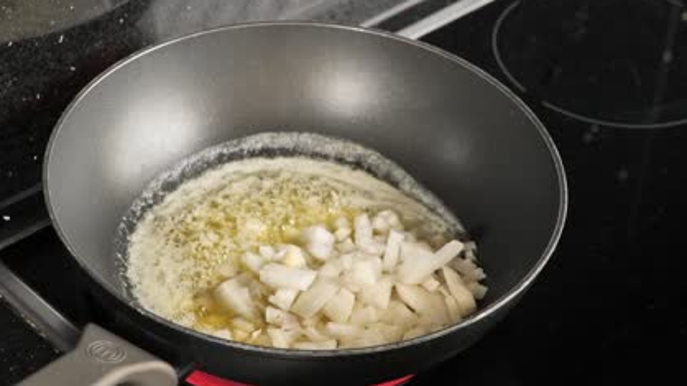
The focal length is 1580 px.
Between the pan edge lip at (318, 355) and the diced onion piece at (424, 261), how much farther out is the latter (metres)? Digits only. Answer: 0.124
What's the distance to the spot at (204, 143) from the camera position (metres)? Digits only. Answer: 0.939
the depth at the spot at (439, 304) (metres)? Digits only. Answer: 0.856
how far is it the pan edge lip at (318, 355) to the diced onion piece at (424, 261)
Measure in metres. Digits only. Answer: 0.143
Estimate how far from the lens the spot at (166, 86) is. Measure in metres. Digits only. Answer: 0.916
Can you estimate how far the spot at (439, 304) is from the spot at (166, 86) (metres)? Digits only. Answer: 0.205
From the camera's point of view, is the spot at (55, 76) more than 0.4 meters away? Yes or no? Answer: yes
